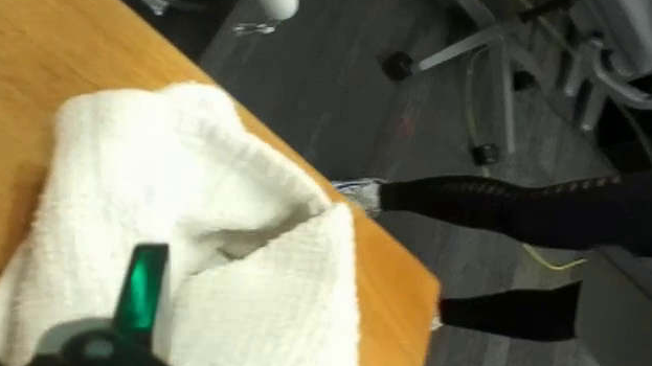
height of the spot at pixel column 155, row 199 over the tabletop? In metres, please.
0.057
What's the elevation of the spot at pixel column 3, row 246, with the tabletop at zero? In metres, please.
0.000
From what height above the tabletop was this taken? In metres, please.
0.284
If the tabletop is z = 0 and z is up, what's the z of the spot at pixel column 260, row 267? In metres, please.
0.063
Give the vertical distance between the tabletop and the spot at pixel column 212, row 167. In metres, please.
0.060
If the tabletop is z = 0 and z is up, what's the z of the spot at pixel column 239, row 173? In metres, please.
0.064
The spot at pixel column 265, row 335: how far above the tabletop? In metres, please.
0.072
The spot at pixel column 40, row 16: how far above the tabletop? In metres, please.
0.000
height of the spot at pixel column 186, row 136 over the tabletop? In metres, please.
0.064
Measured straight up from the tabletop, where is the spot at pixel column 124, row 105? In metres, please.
0.063
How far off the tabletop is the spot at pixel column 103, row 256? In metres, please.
0.050
